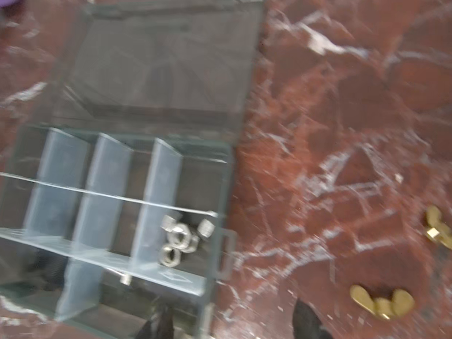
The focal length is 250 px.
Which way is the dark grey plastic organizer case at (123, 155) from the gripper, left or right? Left.
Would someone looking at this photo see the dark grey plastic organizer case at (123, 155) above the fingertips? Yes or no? Yes.
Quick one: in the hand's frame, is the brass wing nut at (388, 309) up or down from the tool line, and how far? Down: 10.7 cm.
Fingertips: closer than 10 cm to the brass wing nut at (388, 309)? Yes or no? No.
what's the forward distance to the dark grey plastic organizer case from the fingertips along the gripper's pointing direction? Approximately 22.8 cm.
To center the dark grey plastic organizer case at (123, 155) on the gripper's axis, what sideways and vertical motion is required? Left: 13.0 cm, then down: 3.4 cm.
